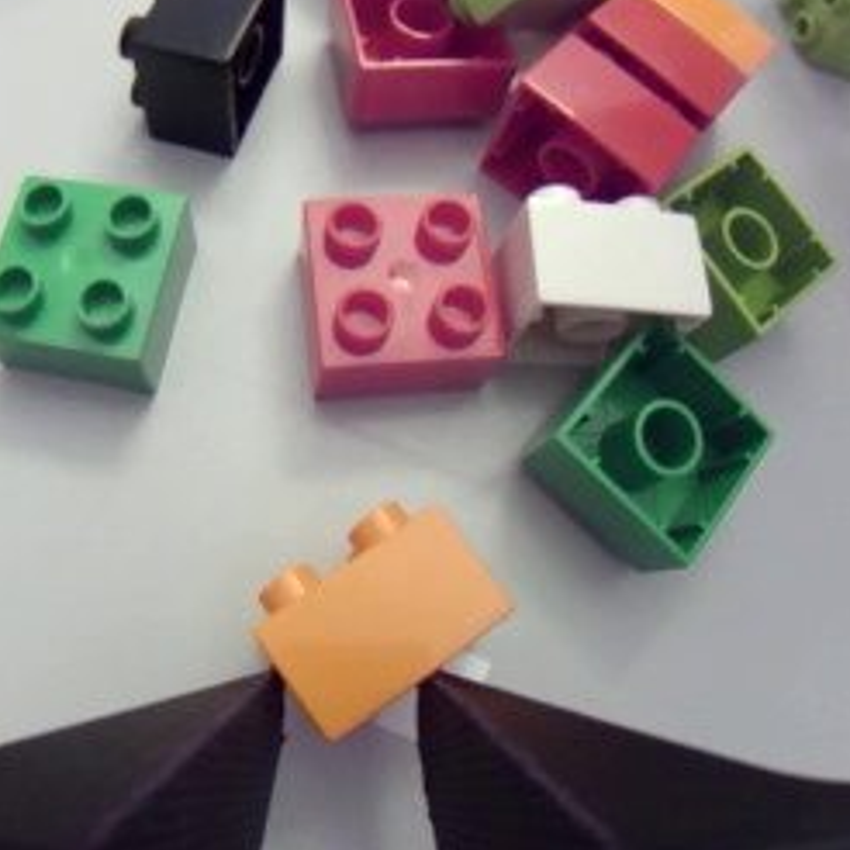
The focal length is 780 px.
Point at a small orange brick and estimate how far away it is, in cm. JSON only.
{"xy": [381, 627], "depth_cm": 10.1}
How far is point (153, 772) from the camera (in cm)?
6.2
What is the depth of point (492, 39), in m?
0.14
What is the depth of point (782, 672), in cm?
14.1
